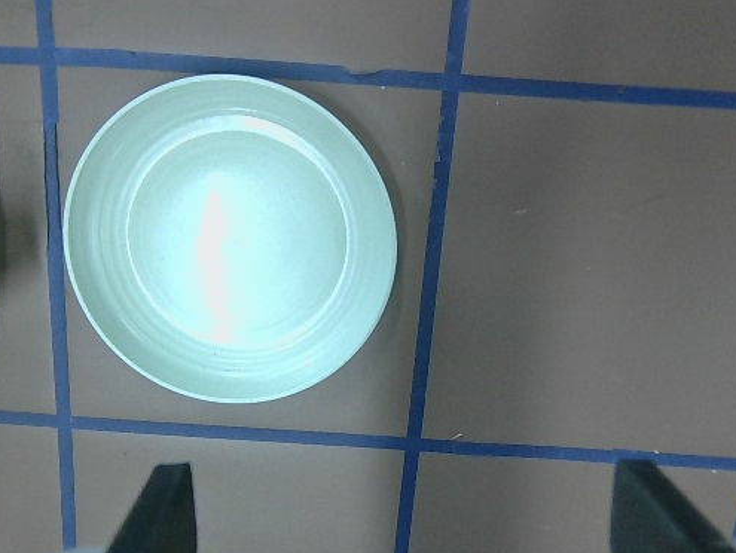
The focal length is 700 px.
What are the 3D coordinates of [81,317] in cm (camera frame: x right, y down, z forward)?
(-18.6, 2.7, 44.6)

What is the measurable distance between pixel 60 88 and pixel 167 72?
6.5cm

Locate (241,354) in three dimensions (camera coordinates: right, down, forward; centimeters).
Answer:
(-8.1, 5.0, 44.2)

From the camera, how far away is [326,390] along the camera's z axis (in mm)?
460

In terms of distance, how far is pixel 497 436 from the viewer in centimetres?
47.0

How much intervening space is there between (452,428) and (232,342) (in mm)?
158

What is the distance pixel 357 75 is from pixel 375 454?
24.7cm

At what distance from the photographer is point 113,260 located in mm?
424

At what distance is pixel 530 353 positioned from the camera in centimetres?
45.6

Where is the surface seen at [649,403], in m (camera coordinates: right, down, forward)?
(0.188, 0.085, 0.465)

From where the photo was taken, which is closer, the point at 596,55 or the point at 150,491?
the point at 150,491

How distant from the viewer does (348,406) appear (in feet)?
1.52

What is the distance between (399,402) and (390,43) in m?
0.23

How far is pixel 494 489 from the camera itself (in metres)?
0.48

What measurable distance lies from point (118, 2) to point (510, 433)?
363 millimetres

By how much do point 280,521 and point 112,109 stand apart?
295 millimetres

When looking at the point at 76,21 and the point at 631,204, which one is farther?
the point at 631,204

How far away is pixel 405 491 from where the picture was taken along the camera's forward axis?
0.48m

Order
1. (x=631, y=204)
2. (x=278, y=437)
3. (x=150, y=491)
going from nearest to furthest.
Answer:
(x=150, y=491), (x=631, y=204), (x=278, y=437)

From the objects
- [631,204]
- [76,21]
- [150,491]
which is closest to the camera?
[150,491]

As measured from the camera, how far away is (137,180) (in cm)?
41.6

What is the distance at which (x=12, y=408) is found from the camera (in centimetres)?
46.1
